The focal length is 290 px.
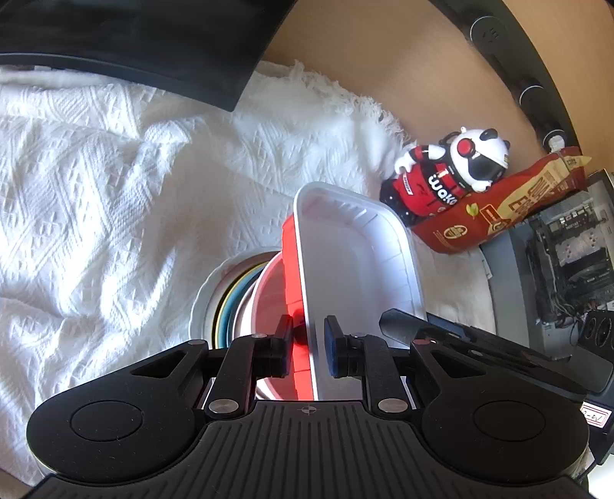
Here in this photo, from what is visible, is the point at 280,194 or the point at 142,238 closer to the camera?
the point at 142,238

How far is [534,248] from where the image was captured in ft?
1.78

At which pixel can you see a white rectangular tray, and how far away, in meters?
(356, 261), 0.221 meters

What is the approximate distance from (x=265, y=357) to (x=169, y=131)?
0.876 feet

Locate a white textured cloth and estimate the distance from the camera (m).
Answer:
(96,200), 0.213 m

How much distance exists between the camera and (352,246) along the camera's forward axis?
0.22m

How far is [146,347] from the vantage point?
0.23m

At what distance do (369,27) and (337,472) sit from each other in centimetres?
42.7

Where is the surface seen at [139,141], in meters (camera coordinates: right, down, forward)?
(-0.174, -0.117, 0.248)

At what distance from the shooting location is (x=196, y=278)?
11.19 inches

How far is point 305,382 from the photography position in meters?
0.14

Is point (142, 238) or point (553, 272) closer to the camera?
point (142, 238)

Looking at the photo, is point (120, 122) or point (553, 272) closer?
point (120, 122)

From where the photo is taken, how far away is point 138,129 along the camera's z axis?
0.24 meters

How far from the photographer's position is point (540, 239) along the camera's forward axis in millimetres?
523

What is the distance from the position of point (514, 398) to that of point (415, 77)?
442mm

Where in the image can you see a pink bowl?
(268, 303)

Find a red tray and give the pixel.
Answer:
(291, 276)

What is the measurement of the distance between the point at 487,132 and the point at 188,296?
1.418ft

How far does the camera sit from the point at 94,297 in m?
0.21

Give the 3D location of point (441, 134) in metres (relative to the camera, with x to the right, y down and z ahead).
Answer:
(0.243, -0.215, 0.449)
